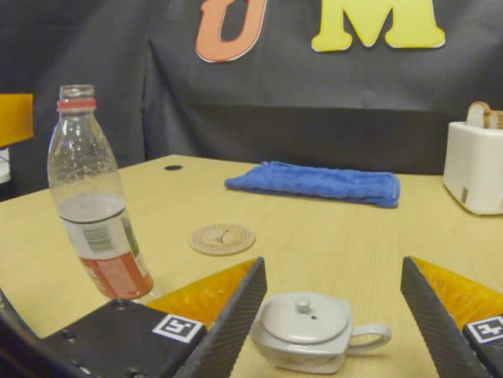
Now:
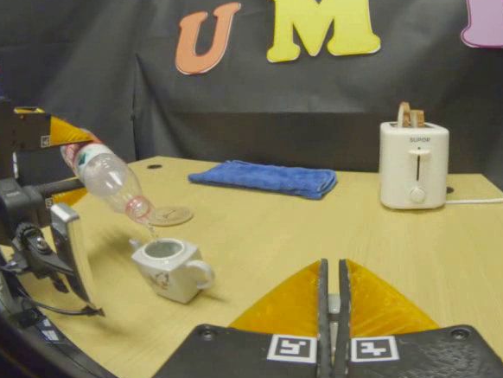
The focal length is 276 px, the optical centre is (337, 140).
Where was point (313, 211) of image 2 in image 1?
[396, 221]
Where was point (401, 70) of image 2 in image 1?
[465, 68]
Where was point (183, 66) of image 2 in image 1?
[206, 53]
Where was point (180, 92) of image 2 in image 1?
[201, 82]
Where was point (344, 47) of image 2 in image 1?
[405, 39]
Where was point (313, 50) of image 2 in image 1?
[368, 40]
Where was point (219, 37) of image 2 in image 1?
[251, 22]
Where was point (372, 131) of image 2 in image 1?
[435, 131]
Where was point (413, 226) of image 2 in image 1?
out of view
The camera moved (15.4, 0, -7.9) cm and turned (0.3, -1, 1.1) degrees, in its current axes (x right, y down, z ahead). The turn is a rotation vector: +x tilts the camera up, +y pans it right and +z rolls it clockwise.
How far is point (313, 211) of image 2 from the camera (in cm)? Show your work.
Same point in image 1: (396, 221)
Lens distortion: too large to triangulate
Depth ≈ 49.5 cm
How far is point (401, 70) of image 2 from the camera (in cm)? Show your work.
Same point in image 1: (465, 68)
Lens distortion: too large to triangulate
Depth ≈ 65.4 cm
